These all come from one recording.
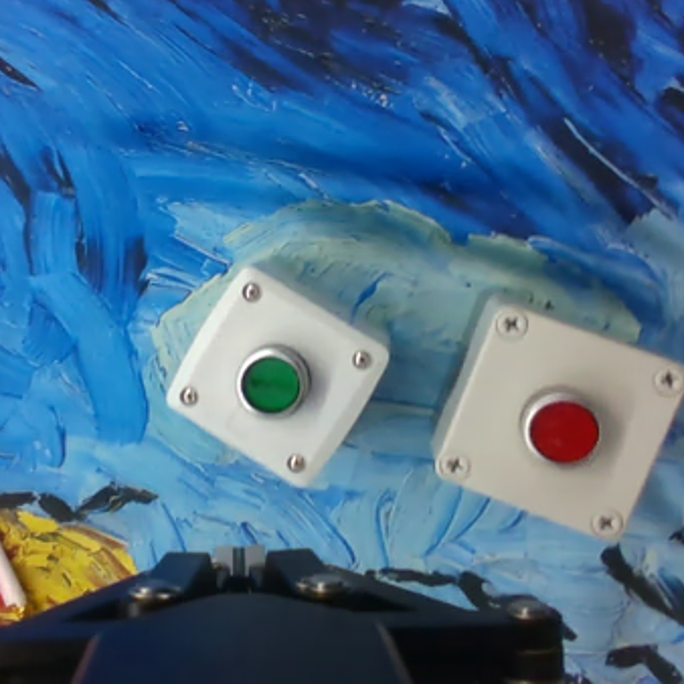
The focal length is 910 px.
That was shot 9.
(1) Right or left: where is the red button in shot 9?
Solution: right
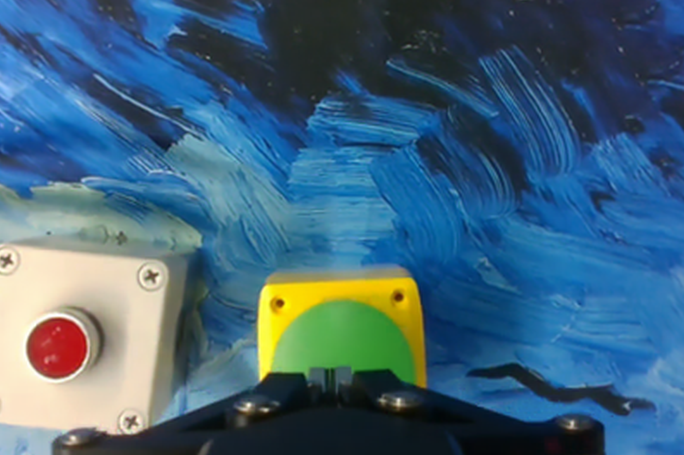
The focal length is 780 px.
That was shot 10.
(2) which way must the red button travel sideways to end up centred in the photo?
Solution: right
